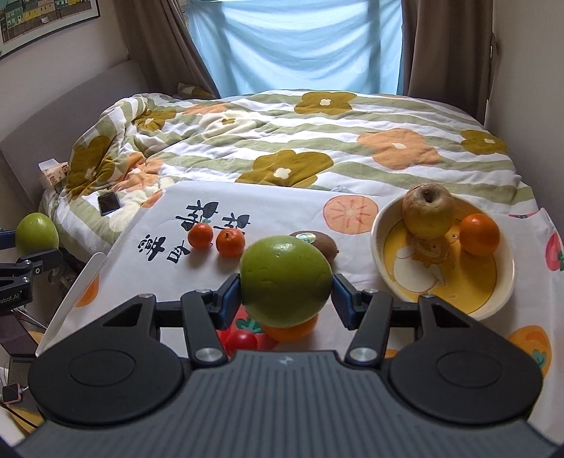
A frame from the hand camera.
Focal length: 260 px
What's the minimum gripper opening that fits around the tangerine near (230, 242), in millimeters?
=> around 38 millimetres
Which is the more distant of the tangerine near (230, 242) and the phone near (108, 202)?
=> the phone
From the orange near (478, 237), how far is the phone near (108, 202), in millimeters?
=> around 1038 millimetres
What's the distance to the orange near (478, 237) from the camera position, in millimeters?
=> around 253 millimetres
